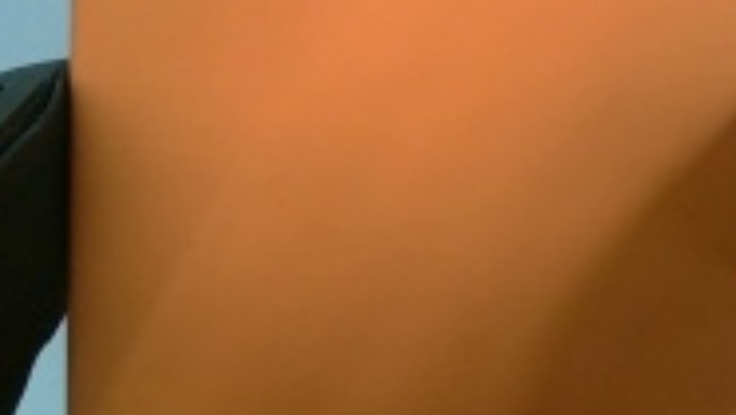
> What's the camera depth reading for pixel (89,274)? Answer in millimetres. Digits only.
87
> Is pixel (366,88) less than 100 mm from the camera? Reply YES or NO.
YES
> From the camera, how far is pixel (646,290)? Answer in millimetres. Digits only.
88
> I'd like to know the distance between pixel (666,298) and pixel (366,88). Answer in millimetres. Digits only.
37
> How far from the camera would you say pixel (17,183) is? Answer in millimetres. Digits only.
75
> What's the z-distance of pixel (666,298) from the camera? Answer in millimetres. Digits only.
88
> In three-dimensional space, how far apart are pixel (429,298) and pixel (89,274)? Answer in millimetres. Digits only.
34
